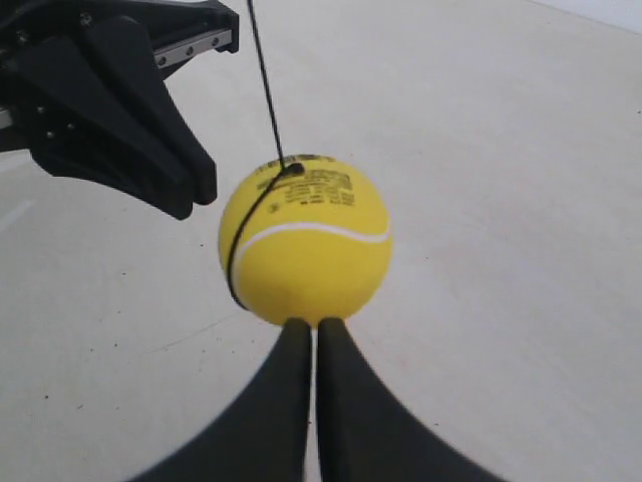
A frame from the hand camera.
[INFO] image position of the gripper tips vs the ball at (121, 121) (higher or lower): lower
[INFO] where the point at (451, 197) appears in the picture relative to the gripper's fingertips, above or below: above
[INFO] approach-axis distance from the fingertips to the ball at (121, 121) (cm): 6.3
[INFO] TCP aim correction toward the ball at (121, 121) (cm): left by 6.3, up by 4.6
